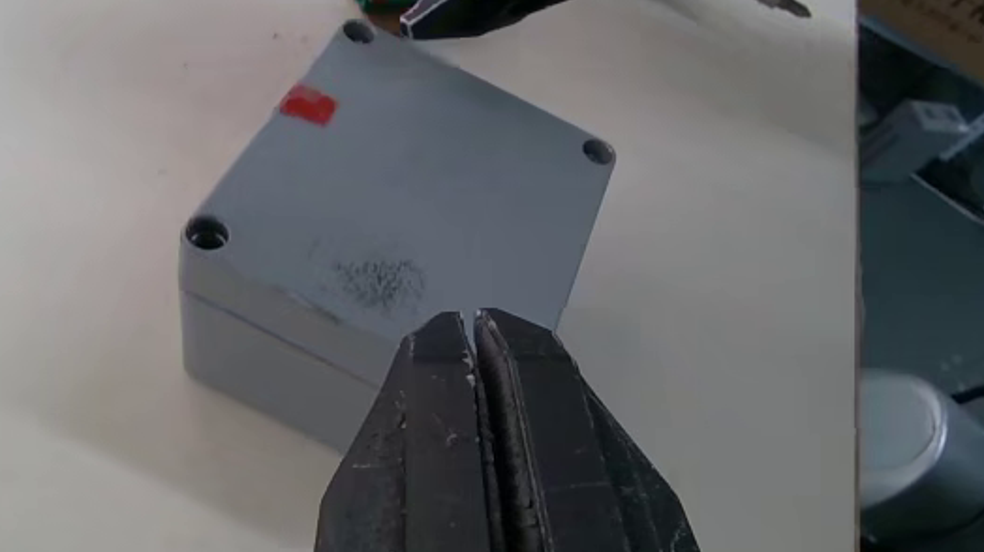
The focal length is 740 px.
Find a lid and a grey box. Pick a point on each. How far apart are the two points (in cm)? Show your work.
Lid: at (430, 192), depth ≈ 15.7 cm
Grey box: at (260, 352), depth ≈ 15.4 cm
Offset in the image plane ≈ 4.9 cm
Depth offset = 15.7 − 15.4 = 0.3 cm
Total distance = √(offset in the image plane² + depth offset²) = √(4.9² + 0.3²) = 4.9 cm
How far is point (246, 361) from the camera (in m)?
0.159
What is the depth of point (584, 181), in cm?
16.8
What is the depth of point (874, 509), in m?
0.350
